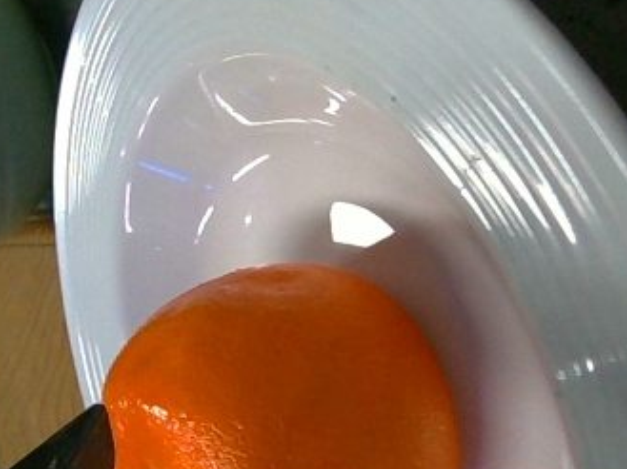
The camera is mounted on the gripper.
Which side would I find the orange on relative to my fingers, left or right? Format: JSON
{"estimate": "left"}
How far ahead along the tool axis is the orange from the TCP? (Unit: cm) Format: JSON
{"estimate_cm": 1.9}
